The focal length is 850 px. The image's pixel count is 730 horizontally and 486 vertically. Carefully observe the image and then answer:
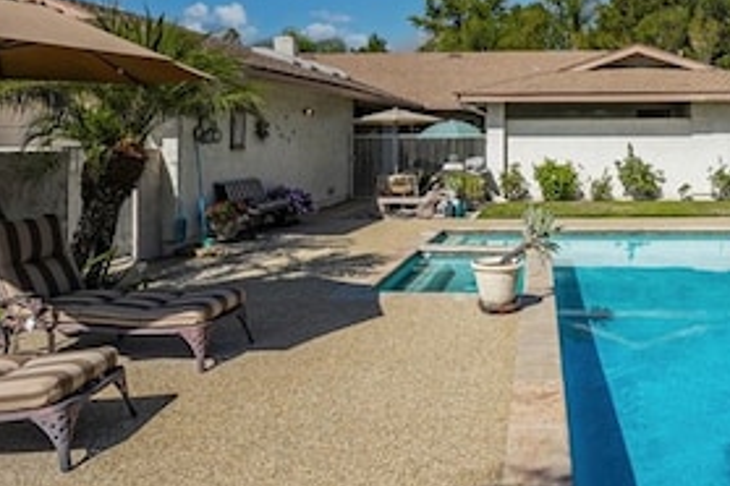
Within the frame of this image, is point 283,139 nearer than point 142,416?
No

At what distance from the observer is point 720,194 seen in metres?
21.4

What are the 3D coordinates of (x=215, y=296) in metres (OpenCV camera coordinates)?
(-1.26, 0.43, 8.10)

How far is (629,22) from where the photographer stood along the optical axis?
160 feet

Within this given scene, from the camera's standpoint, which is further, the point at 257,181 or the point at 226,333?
the point at 257,181

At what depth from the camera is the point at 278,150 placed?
66.4 feet

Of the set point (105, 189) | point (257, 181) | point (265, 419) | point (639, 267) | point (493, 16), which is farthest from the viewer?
point (493, 16)

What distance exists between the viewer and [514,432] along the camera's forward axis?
5484mm

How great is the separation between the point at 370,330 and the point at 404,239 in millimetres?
7556

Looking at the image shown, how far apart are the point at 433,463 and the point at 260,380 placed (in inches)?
95.5

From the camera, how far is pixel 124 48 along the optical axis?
6.59m

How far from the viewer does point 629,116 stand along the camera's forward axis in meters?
21.9

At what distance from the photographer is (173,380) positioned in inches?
295

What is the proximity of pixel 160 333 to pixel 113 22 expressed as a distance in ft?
15.3

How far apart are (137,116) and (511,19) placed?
145 feet

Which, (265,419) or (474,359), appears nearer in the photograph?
(265,419)

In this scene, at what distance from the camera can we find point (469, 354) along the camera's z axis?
7.87 metres

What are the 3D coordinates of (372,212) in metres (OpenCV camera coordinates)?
(0.28, -0.80, 22.03)

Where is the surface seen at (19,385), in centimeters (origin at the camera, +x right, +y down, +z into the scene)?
(-192, 77, 556)

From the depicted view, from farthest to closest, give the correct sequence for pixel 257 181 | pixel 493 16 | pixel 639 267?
pixel 493 16 → pixel 257 181 → pixel 639 267

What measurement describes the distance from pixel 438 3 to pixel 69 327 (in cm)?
4893

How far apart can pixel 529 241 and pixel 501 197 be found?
12.2 m

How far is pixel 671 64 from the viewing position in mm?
23281
